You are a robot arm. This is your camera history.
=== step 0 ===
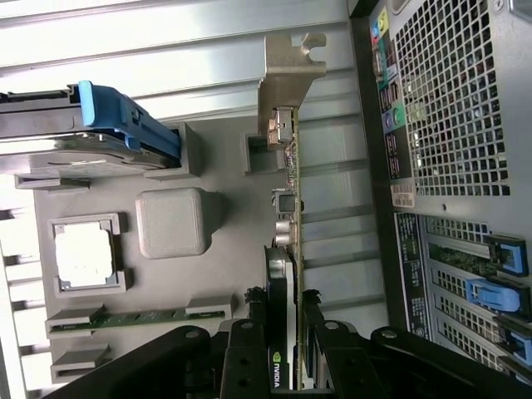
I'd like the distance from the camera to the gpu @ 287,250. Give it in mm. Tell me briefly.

About 158 millimetres.

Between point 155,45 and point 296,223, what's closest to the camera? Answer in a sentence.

I'd say point 296,223.

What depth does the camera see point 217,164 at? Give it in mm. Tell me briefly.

Approximately 278 millimetres.

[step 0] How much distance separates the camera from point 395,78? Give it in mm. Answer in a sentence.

It's about 232 millimetres away.

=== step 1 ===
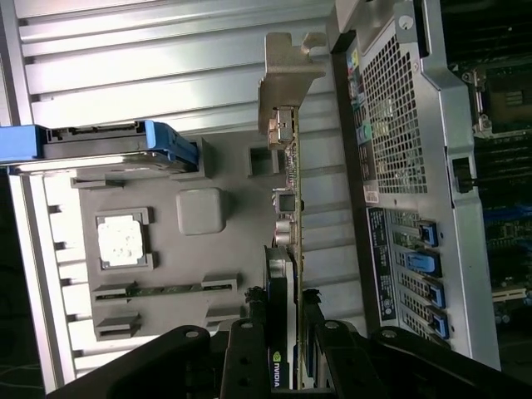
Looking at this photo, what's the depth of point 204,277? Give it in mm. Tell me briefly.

349 millimetres, roughly.

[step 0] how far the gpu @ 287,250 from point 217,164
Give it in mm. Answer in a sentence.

I get 142 millimetres.

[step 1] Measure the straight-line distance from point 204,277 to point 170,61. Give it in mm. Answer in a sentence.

It's about 232 millimetres.

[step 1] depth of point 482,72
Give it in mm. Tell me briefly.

328 millimetres from the camera.

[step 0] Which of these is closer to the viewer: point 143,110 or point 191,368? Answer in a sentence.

It's point 191,368.

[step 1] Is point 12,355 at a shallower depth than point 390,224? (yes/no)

no

